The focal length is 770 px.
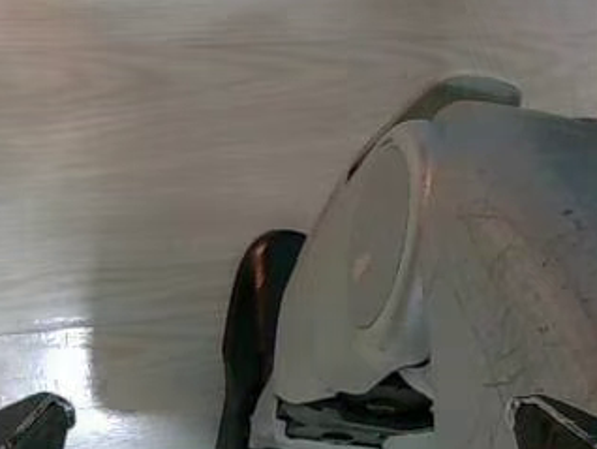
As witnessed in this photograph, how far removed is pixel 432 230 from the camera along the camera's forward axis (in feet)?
0.677

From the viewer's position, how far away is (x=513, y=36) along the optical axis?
591mm

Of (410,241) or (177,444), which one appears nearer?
(410,241)

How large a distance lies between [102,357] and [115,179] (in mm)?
126

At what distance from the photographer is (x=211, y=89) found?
0.531 metres

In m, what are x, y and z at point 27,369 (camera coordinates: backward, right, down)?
(-0.519, -0.191, 0.102)

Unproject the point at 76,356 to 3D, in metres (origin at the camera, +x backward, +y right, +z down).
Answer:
(-0.527, -0.158, 0.093)

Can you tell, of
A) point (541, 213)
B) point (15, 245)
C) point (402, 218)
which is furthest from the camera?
point (15, 245)

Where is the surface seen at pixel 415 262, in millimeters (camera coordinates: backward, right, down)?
(-214, 32, 11)

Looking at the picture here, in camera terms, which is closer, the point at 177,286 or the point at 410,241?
the point at 410,241

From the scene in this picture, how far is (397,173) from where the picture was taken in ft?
0.779

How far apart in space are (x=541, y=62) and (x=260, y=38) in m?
0.216

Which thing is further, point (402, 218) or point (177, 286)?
point (177, 286)

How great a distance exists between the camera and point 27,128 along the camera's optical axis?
50.6 cm

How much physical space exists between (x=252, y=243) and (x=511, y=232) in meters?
0.391

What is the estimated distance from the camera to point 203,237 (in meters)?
0.537

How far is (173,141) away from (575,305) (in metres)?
0.416

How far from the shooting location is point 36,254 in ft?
1.679

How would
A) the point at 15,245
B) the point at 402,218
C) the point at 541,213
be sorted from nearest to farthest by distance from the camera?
the point at 541,213
the point at 402,218
the point at 15,245

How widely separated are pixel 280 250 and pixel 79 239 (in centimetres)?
14.0

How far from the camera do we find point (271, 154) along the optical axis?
1.784 feet

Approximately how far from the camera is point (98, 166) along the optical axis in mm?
518

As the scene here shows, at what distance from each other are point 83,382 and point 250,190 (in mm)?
181
